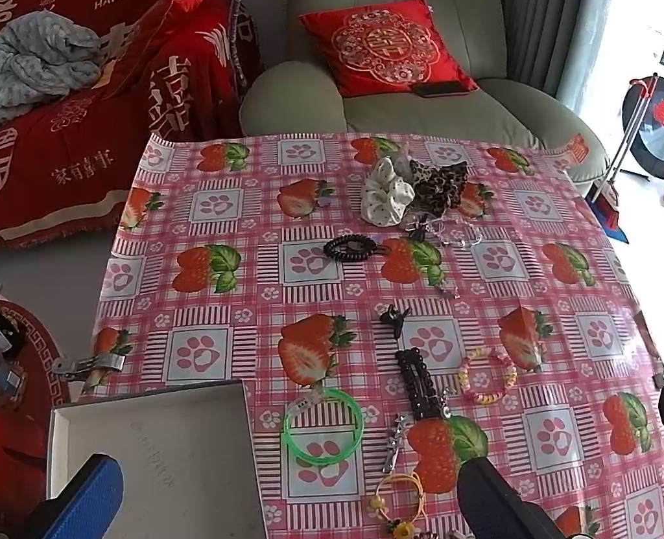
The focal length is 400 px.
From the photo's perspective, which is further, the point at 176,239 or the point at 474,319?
the point at 176,239

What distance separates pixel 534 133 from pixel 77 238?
1496 mm

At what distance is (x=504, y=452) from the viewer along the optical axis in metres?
0.351

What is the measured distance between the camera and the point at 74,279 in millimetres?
1119

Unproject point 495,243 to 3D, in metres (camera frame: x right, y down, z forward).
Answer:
(0.232, -0.043, 0.536)

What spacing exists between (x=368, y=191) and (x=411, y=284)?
15.4cm

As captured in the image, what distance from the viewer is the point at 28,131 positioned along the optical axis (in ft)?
3.198

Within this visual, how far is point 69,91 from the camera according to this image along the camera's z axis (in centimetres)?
110.3

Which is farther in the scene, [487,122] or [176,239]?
[487,122]

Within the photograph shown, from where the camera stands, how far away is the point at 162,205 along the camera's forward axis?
56.6cm

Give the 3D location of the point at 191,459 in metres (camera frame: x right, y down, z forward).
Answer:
(-0.131, 0.176, 0.327)

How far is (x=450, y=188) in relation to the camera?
1.834 ft

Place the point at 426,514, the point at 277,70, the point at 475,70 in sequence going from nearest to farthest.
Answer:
the point at 426,514 → the point at 277,70 → the point at 475,70

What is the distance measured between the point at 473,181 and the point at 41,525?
67.7cm

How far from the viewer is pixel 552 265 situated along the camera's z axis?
52.0 centimetres

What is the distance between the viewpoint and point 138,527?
27.9 centimetres

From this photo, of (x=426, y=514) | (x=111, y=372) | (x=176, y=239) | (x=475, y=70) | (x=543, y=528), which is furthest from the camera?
(x=475, y=70)

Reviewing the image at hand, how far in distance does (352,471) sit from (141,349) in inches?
10.63

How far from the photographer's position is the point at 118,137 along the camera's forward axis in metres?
1.012

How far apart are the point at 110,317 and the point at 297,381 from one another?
25.2 cm

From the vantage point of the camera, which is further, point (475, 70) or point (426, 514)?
point (475, 70)

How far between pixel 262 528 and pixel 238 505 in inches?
1.19

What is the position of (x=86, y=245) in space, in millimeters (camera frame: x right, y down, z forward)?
(-847, -116, 1214)
